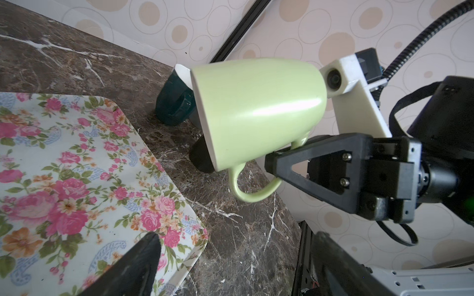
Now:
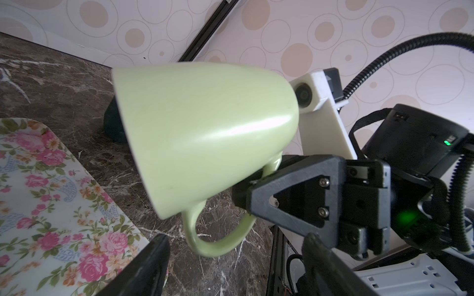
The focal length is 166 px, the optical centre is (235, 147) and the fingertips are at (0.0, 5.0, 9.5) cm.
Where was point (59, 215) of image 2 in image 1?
[126, 175]
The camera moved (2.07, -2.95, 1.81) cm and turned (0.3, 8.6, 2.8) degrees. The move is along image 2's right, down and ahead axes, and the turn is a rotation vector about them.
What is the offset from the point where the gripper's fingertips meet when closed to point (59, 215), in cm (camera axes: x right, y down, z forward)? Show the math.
Match in image 1: (126, 175)
Lens distortion: small
Corrected for the turn = (126, 175) rotated by (-0.3, -8.6, -2.8) degrees = (88, 186)
Disparity in x = 88 − 59 = 29 px
Pixels from centre = 88 − 235 = -147 px
Depth = (focal length × move right − pixels from centre × move ahead) ÷ disparity = (166 × 2.07 − (-147) × 1.81) ÷ 29 = (343.62 − (-266.07)) ÷ 29 = 609.69 ÷ 29 = 21.0 cm
Right of the camera ≈ -22.3 cm
Down from the camera ≈ 8.1 cm
Offset = (right, down, depth) − fingertips = (-22.3, 8.1, 21.0) − (0.0, 5.0, 9.5) = (-22.3, 3.1, 11.5) cm
Would the fingertips close on that exact spot? no
